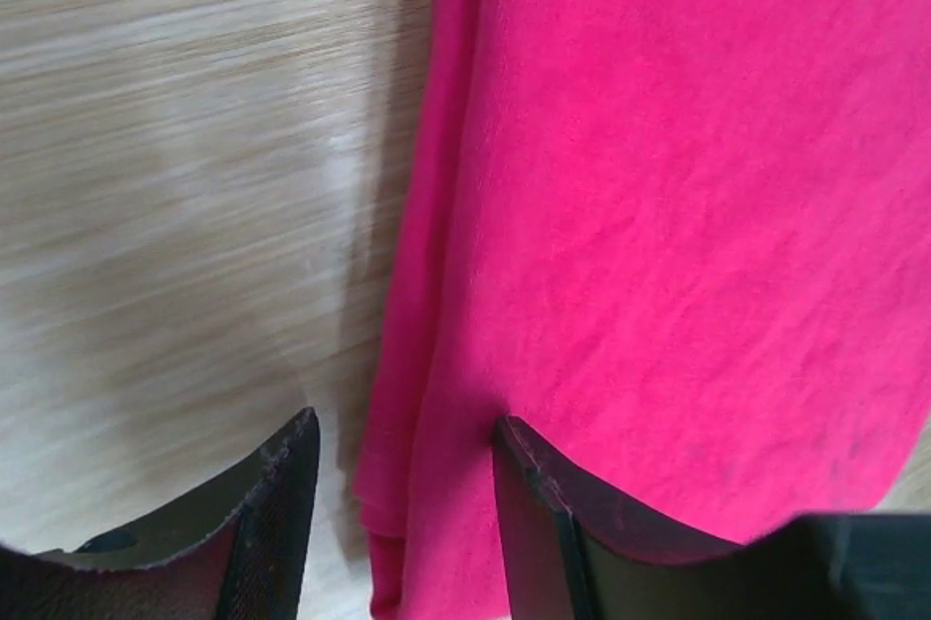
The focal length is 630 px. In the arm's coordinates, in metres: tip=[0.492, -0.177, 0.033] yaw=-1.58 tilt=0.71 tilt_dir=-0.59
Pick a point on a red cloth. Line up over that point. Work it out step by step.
Red cloth: pixel (665, 251)
Going straight down, the gripper lands at: (409, 422)
Gap right in the picture ≈ 0.073 m
Gap up in the picture ≈ 0.038 m
Picture right, in the arm's axes = (cos(yaw), sin(yaw)) = (cos(-1.58), sin(-1.58)) = (-0.009, -1.000)
Picture up, in the arm's axes = (-sin(yaw), cos(yaw)) = (1.000, -0.009)
Move = gap right * picture right + gap up * picture up = 0.073 * (-0.009, -1.000) + 0.038 * (1.000, -0.009) = (0.037, -0.073) m
Target = tip + move = (0.492, -0.177) + (0.037, -0.073) = (0.529, -0.250) m
Length of the move = sqrt(0.037^2 + (-0.073)^2) = 0.082 m
Lined up to begin with (within 0.02 m)? 0.082 >= 0.02, so no
